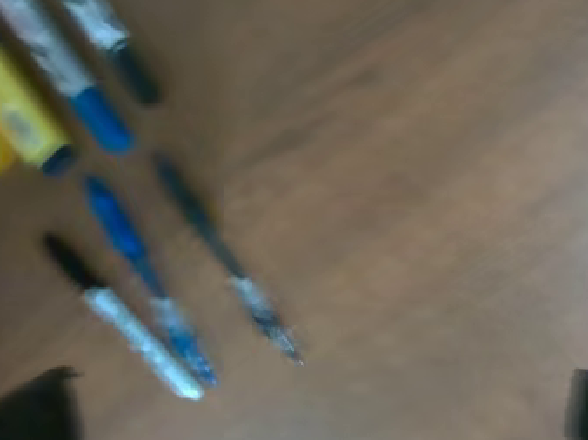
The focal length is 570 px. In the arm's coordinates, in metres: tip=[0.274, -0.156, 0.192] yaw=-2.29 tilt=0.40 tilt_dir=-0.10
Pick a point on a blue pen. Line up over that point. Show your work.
Blue pen: at (117, 225)
Going straight down, the gripper lands at: (427, 218)
Offset right in the picture ≈ -0.179 m
Offset up in the picture ≈ -0.012 m
Picture right, in the arm's axes = (cos(yaw), sin(yaw)) = (cos(-2.29), sin(-2.29)) = (-0.659, -0.752)
Picture up, in the arm's axes = (-sin(yaw), cos(yaw)) = (0.752, -0.659)
Move = offset right × picture right + offset up × picture up = -0.179 × (-0.659, -0.752) + (-0.012) × (0.752, -0.659) = (0.109, 0.143) m
Goal = tip + move = (0.274, -0.156) + (0.109, 0.143) = (0.383, -0.013) m
Distance to move = √(0.109² + 0.143²) = 0.180 m
Lined up before the move (within 0.02 m)? 0.180 ≥ 0.02, so no
